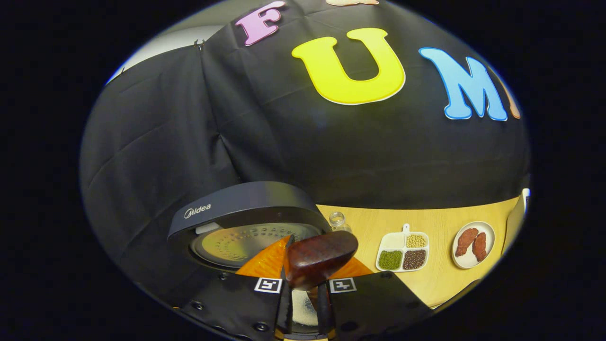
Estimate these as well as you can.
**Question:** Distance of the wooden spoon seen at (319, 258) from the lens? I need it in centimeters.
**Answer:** 5.6

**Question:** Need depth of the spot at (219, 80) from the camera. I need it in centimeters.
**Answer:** 54.6

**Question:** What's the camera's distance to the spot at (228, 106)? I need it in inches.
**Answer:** 24.3

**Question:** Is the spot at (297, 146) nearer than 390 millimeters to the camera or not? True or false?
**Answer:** false

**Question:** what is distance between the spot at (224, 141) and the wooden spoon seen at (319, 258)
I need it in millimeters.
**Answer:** 840

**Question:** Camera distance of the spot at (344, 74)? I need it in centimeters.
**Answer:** 33.2

